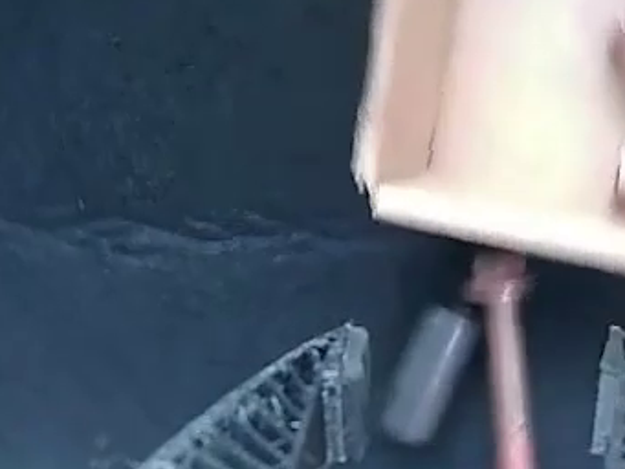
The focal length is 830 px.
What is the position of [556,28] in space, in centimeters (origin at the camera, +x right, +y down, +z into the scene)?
(6.3, -5.3, 20.9)

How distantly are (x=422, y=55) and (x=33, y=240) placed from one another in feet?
0.478

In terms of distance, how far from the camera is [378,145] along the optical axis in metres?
0.193

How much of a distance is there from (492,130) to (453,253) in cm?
3.5

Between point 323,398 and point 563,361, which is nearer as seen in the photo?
point 323,398

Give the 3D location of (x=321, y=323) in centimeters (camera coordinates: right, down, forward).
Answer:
(0.3, 2.6, 24.5)

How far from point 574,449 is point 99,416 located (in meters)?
0.148

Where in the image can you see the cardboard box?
[556, 233]

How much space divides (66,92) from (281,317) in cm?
9.7

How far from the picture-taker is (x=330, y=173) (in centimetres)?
23.8

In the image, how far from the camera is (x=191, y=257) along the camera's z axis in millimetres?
258

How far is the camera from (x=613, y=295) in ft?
0.703

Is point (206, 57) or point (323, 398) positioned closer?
point (323, 398)

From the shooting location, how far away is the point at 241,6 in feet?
0.798

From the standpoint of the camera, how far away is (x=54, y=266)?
0.912ft

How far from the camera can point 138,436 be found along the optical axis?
0.269 metres

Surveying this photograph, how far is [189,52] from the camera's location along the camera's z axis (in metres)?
0.250
